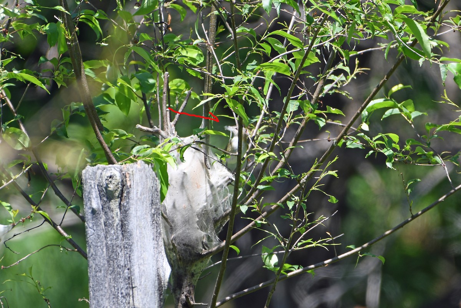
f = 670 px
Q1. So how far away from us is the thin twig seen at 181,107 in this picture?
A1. I'd say 1064 millimetres.

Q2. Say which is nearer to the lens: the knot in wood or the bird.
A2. Going with the knot in wood.

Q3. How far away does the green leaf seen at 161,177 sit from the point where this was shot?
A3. Approximately 854 millimetres.

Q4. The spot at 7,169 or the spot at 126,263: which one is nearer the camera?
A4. The spot at 126,263 is nearer.

